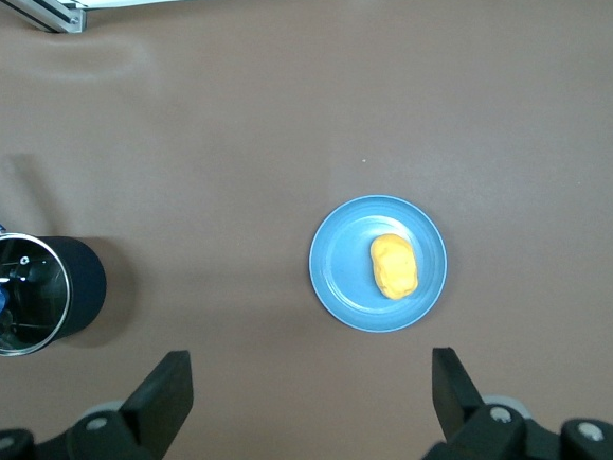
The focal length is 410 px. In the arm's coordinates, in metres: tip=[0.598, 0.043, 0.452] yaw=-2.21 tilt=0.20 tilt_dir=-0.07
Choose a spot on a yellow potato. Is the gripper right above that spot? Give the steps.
Yellow potato: at (394, 261)
Spot straight below the gripper: (361, 261)
Gap right in the image ≈ 0.047 m
Gap up in the image ≈ 0.004 m
Image right, in the arm's axes = (cos(yaw), sin(yaw)) = (cos(-2.21), sin(-2.21)) = (-0.597, -0.803)
Image up, in the arm's axes = (-sin(yaw), cos(yaw)) = (0.803, -0.597)
Move = gap right * image right + gap up * image up = 0.047 * (-0.597, -0.803) + 0.004 * (0.803, -0.597) = (-0.025, -0.040) m
Goal = tip + move = (0.598, 0.043) + (-0.025, -0.040) = (0.573, 0.003) m
Distance to move = sqrt((-0.025)^2 + (-0.040)^2) = 0.047 m
Lined up (within 0.02 m)? 0.047 >= 0.02, so no
